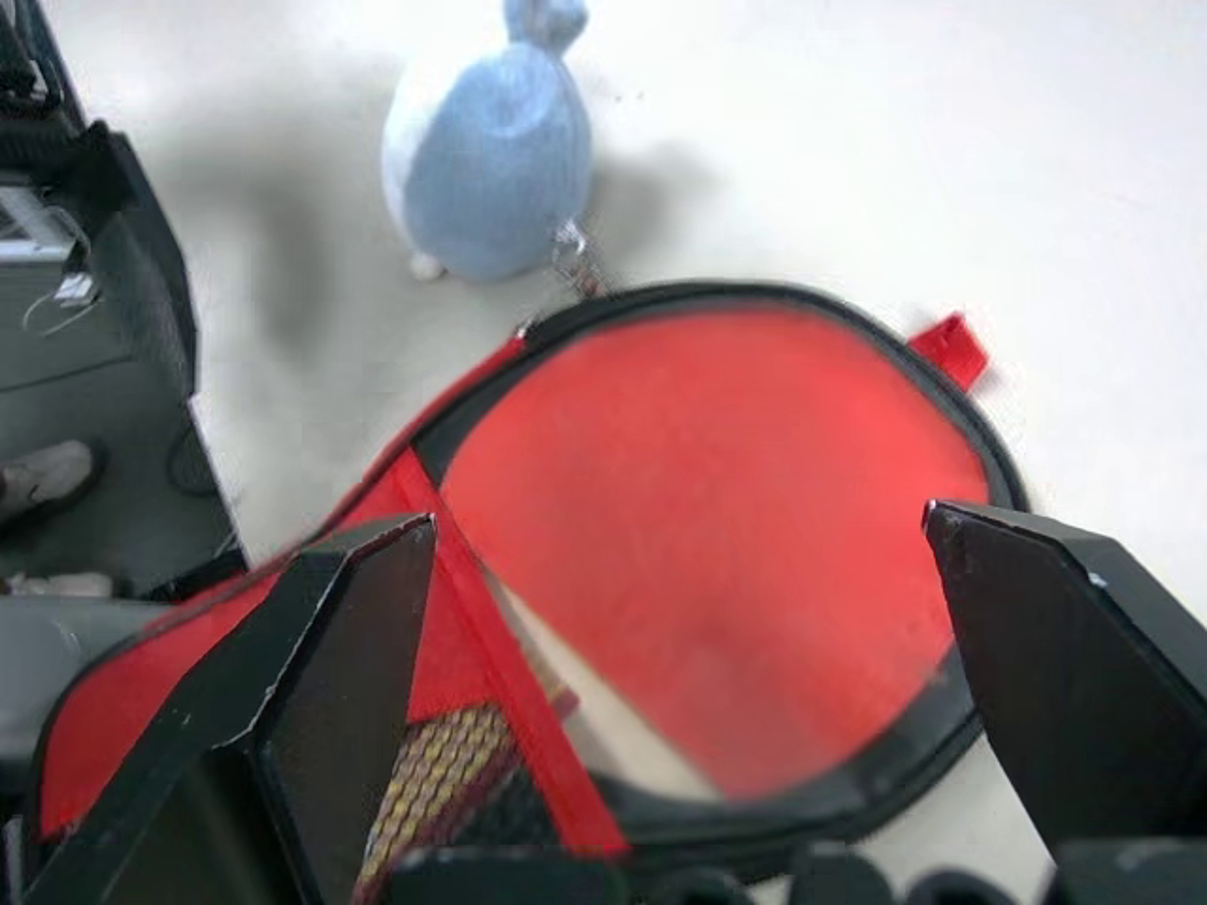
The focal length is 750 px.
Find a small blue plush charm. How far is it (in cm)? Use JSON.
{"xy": [487, 151], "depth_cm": 23.3}
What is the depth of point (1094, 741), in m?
0.069
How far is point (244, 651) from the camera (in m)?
0.066
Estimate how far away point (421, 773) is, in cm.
18.1
